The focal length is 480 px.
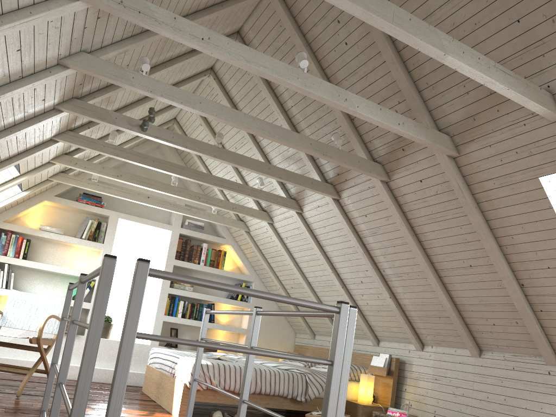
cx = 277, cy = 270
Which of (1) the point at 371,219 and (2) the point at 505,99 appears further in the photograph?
(1) the point at 371,219

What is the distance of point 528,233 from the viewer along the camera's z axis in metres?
2.70

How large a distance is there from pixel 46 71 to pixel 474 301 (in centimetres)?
297

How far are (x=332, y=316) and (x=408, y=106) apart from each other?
1.67 meters

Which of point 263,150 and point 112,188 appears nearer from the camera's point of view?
point 263,150

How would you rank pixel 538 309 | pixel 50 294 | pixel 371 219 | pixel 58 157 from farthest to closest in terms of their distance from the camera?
pixel 50 294
pixel 58 157
pixel 371 219
pixel 538 309

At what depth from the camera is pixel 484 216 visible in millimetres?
2865

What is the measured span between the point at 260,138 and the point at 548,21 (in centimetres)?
250

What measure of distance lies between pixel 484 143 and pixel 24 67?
2.35 m

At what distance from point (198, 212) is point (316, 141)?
7.89 ft

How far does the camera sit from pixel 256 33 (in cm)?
342

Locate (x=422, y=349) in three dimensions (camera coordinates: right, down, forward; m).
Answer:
(1.25, 0.68, 4.14)

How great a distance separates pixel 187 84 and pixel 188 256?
218 cm

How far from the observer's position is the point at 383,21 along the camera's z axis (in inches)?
69.2

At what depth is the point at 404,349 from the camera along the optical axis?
171 inches

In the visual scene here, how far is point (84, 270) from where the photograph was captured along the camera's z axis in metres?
5.28

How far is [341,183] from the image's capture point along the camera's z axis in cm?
369

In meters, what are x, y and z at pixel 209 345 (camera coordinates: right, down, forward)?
(-0.19, 0.21, 1.33)

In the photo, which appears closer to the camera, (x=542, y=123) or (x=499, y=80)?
(x=499, y=80)

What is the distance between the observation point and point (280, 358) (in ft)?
4.70

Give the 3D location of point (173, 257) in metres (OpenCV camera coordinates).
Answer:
(-1.21, -0.15, 5.53)

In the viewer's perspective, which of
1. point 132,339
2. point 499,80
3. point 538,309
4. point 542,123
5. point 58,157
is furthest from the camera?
point 58,157

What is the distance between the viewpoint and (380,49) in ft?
8.77
